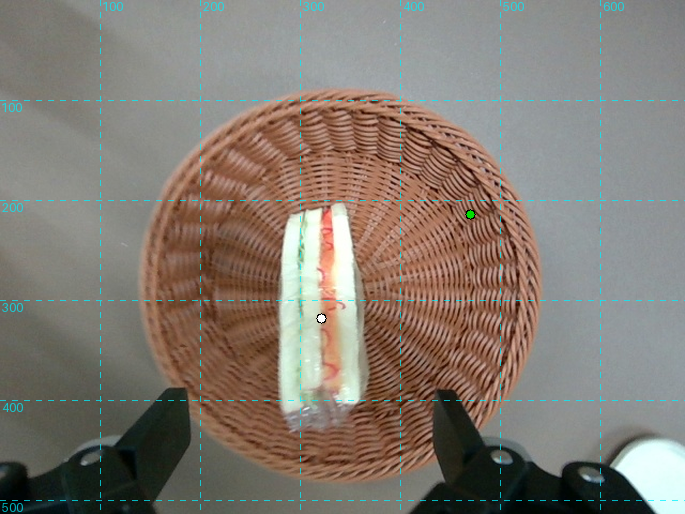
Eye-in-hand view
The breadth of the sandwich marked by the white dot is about 53 mm.
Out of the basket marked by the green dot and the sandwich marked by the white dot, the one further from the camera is the basket.
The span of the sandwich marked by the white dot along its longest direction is 153 mm.
